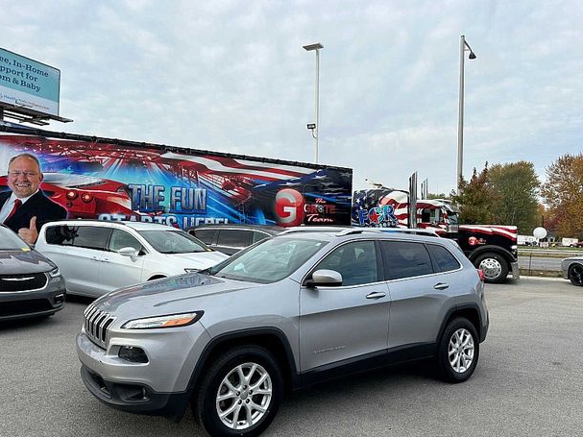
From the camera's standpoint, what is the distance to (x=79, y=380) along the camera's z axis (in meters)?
4.86

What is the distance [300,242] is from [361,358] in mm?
1214

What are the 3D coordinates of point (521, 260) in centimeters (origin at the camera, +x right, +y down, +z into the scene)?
(1231, 227, 2656)

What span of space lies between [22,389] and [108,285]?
4.16m

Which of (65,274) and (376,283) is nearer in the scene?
(376,283)

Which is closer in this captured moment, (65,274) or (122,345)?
(122,345)

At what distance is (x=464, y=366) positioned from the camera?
5.29 m

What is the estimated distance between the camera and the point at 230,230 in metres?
11.5

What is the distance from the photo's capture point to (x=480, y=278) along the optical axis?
19.2ft

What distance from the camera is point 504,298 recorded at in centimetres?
1164

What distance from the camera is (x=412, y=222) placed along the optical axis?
1620 centimetres

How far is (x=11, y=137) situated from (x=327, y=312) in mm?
9077

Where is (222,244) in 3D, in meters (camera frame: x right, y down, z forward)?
(-1.61, 0.60, 11.49)

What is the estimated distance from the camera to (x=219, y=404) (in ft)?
11.7

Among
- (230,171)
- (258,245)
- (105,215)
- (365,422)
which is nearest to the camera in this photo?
(365,422)

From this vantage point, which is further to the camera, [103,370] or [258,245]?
[258,245]

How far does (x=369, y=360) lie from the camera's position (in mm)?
4420

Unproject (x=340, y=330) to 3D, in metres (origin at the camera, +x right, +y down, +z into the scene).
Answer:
(0.42, 0.95, 4.20)

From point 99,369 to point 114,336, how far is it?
0.89ft

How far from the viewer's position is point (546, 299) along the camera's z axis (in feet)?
38.2

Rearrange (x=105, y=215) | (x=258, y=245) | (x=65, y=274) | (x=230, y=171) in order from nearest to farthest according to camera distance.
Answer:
1. (x=258, y=245)
2. (x=65, y=274)
3. (x=105, y=215)
4. (x=230, y=171)

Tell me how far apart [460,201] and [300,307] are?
18.5m

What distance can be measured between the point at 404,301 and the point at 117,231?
6.11 metres
